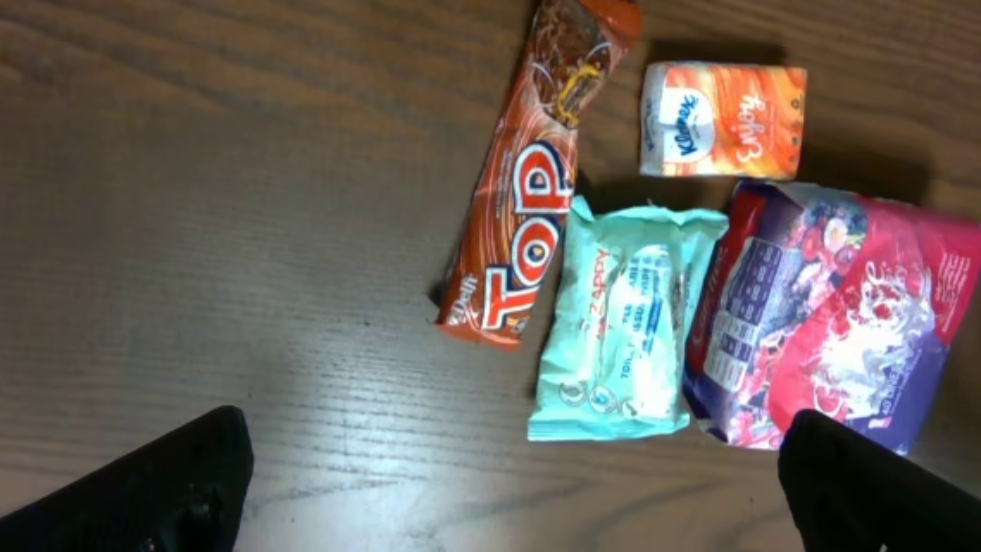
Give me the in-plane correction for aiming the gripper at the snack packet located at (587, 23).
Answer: I'd say 1.3 inches to the right and 2.0 inches up.
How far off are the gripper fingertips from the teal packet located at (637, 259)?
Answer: Estimated at 6.8 inches.
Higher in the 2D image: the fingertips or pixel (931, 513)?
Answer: In the 2D image, the fingertips appear higher than pixel (931, 513).
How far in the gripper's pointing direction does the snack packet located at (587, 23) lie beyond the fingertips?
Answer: The snack packet located at (587, 23): 7.3 inches.
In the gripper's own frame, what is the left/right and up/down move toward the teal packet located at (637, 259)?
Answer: Aligning the claw with the teal packet located at (637, 259) in the gripper frame takes 2.3 inches to the right and 1.9 inches down.
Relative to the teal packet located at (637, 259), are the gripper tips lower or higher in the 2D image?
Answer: In the 2D image, the gripper tips appear lower than the teal packet located at (637, 259).
